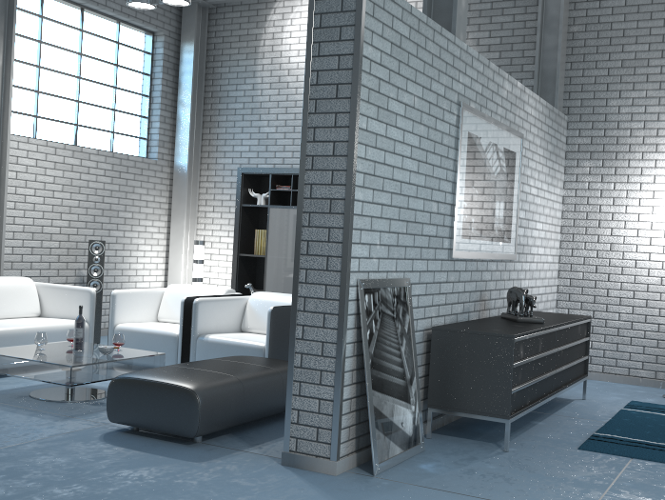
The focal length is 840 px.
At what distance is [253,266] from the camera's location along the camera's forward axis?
373 inches

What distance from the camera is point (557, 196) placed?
793 centimetres

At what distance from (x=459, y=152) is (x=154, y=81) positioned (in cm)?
548

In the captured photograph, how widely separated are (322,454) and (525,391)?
5.30 feet

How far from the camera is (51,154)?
8.46m

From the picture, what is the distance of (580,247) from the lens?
26.4ft

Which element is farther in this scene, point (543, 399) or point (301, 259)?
point (543, 399)

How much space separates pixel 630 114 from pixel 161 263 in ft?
17.9

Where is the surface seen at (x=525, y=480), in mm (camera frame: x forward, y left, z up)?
(4293, -987, -1176)

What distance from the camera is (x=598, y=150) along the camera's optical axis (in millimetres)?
7995

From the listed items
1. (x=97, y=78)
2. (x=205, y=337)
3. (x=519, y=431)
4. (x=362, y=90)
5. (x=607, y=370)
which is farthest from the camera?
(x=97, y=78)

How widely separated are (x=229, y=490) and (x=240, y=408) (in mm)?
1046

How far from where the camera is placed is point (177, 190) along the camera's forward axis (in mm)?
9951

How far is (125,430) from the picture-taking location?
16.1 ft

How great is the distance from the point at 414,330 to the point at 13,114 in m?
5.25

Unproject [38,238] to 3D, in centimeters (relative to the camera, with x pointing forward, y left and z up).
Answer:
(836, 290, 11)

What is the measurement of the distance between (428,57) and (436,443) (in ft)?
7.48

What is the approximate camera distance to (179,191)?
9932 mm

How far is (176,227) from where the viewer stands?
32.6 ft

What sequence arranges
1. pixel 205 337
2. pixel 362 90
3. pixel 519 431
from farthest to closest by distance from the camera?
pixel 205 337
pixel 519 431
pixel 362 90

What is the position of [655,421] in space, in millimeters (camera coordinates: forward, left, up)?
(6011, -2309, -1226)

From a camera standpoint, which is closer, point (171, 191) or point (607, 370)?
point (607, 370)

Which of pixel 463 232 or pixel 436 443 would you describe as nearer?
pixel 436 443
